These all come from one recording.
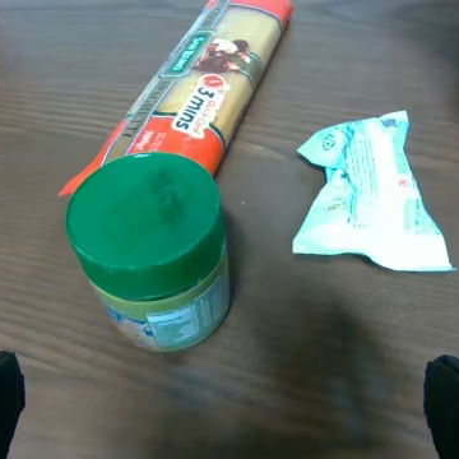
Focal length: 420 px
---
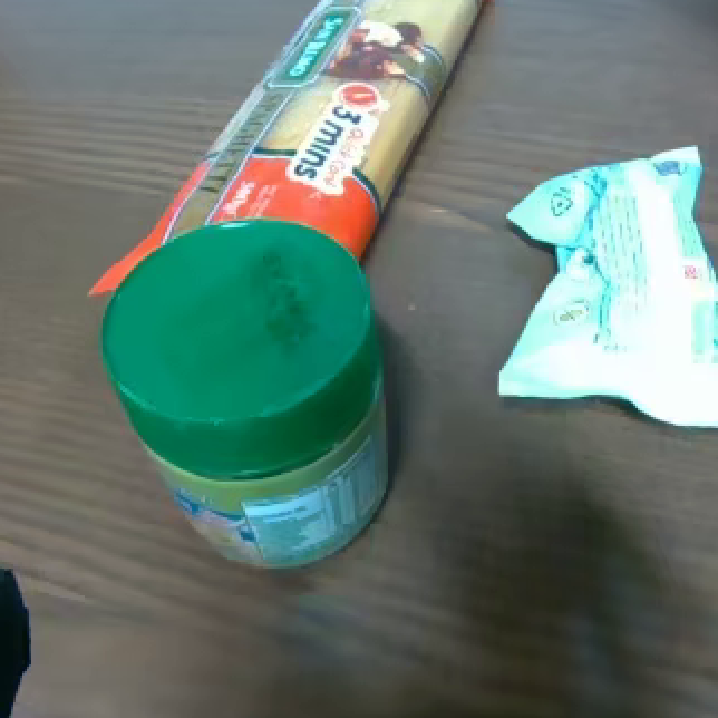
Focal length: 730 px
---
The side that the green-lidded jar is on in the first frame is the left.
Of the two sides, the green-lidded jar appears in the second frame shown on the left.
